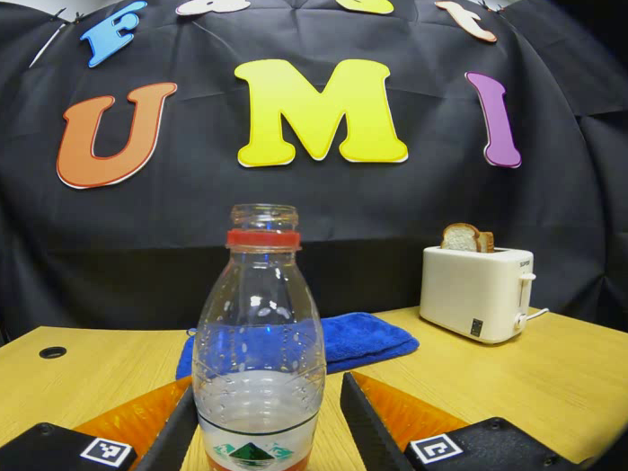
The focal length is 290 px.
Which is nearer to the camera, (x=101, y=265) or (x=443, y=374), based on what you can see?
(x=443, y=374)

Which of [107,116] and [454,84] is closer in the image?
[107,116]

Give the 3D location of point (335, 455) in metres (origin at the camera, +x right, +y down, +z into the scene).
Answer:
(0.024, 0.185, 0.156)

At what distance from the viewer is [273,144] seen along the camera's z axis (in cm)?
48.9

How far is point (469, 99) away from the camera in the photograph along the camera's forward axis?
1.801ft

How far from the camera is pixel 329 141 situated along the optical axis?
0.502m

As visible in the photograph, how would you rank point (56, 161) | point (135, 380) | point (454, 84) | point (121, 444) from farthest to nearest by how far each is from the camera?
point (454, 84)
point (56, 161)
point (135, 380)
point (121, 444)

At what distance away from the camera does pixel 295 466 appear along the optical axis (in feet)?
0.326

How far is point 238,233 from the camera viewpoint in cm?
11.5

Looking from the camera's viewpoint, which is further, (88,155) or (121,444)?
(88,155)

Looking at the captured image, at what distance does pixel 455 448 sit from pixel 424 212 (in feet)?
1.683

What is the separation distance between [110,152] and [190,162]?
0.588 ft

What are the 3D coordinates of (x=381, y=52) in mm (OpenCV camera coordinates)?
(176, -490, 537)

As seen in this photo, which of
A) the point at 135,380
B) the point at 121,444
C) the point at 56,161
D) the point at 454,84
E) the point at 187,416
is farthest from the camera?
the point at 454,84

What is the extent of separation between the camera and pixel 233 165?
481mm

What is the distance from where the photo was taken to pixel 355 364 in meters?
0.318

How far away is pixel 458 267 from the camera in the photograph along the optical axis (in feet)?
1.348

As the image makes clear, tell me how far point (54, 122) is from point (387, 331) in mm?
835

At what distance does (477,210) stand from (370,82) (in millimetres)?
380

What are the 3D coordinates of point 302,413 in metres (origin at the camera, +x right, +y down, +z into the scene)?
(-0.002, 0.086, 0.101)

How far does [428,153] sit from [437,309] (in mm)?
341

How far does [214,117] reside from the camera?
484mm

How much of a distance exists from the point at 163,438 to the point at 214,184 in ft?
1.507
